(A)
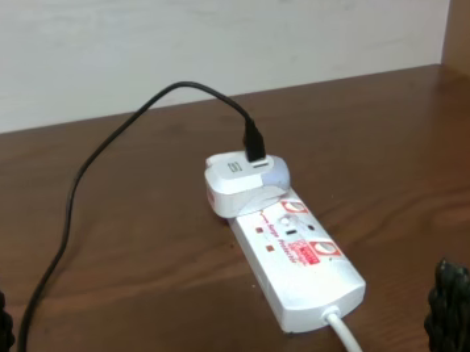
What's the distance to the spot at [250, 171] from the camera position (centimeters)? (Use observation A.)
35.6 centimeters
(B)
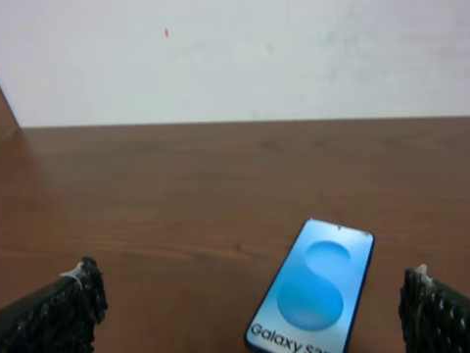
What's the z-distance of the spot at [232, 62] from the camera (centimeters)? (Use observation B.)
57.0 centimeters
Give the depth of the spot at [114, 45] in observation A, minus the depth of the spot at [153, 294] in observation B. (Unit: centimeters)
26.0 centimeters
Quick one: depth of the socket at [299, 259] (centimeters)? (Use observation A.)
30.9 centimeters
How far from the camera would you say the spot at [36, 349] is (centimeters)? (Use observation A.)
28.1 centimeters
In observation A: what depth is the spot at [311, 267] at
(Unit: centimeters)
30.2 centimeters
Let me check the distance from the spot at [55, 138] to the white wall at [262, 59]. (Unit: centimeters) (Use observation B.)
42.6 centimeters
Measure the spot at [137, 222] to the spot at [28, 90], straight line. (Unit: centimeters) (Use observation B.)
44.9 centimeters
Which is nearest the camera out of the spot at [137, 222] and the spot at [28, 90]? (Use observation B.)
The spot at [137, 222]
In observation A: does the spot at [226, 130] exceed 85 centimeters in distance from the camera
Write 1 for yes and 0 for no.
0
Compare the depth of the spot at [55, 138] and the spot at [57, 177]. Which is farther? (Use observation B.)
The spot at [55, 138]
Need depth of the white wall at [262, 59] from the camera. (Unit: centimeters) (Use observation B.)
56.0 centimeters
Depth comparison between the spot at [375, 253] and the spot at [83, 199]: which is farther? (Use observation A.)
The spot at [83, 199]
